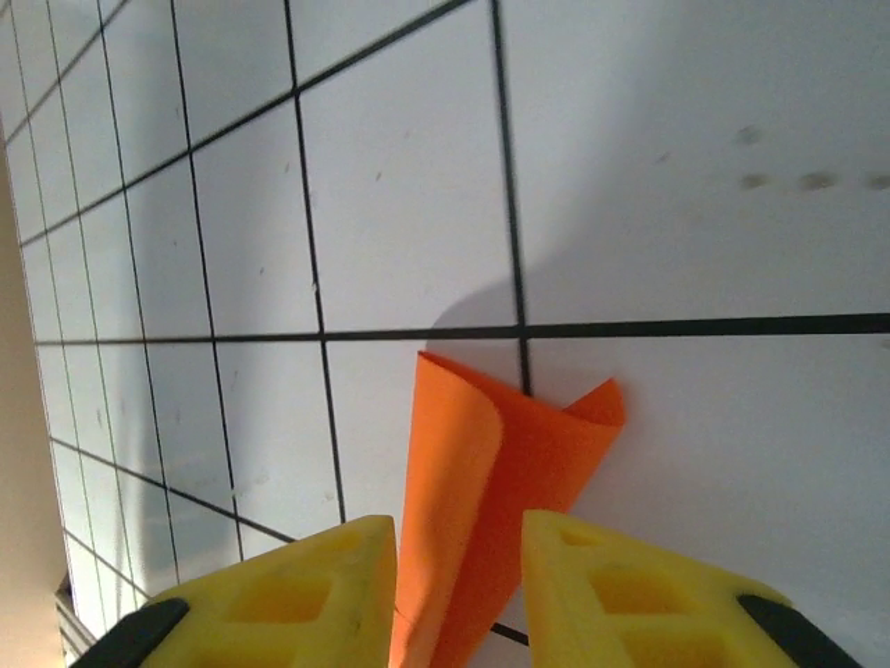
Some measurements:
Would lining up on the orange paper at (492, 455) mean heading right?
yes

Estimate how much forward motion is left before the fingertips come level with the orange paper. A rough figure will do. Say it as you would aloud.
sixty-two millimetres

